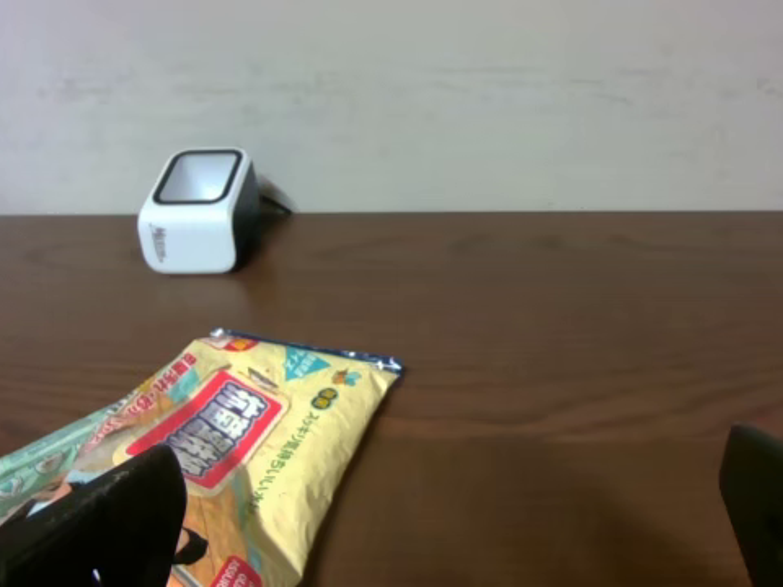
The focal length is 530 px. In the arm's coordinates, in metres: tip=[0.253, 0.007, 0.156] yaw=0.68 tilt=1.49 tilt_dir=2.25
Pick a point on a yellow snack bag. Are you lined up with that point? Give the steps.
Yellow snack bag: at (250, 441)
Going straight down, the gripper lands: below the picture
Gap right in the picture ≈ -0.101 m
Gap up in the picture ≈ 0.134 m
Picture right, in the arm's axes = (cos(yaw), sin(yaw)) = (cos(0.68), sin(0.68)) = (0.778, 0.629)
Picture up, in the arm's axes = (-sin(yaw), cos(yaw)) = (-0.629, 0.778)
Move = gap right · picture right + gap up · picture up = -0.101 · (0.778, 0.629) + 0.134 · (-0.629, 0.778) = (-0.163, 0.041) m
New position = tip + move = (0.253, 0.007) + (-0.163, 0.041) = (0.090, 0.048) m
Length of the move = √((-0.163)² + 0.041²) = 0.168 m
Lined up (within 0.02 m)? 0.168 ≥ 0.02, so no
